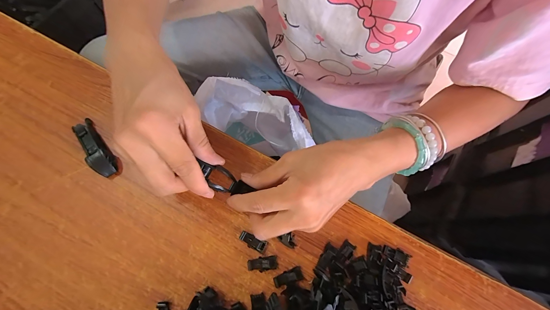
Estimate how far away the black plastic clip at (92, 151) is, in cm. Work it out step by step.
Edge pixels: (77, 124), (111, 176)
Actual size ≈ 6.5 cm
Size in pixels = sqrt((111 - 77)^2 + (176 - 124)^2) = 62 px
Focal length ≈ 230 px
Depth = focal length * actual size / size in pixels = 230 * 6.5 / 62 = 24.1 cm
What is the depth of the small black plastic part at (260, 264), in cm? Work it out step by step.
Edge pixels: (247, 267), (277, 262)
Actual size ≈ 2.8 cm
Size in pixels = sqrt((277 - 247)^2 + (267 - 262)^2) = 30 px
Depth = focal length * actual size / size in pixels = 230 * 2.8 / 30 = 21.5 cm
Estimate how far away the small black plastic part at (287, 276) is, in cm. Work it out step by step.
Edge pixels: (273, 281), (302, 272)
Actual size ≈ 2.7 cm
Size in pixels = sqrt((302 - 273)^2 + (281 - 272)^2) = 30 px
Depth = focal length * actual size / size in pixels = 230 * 2.7 / 30 = 20.7 cm
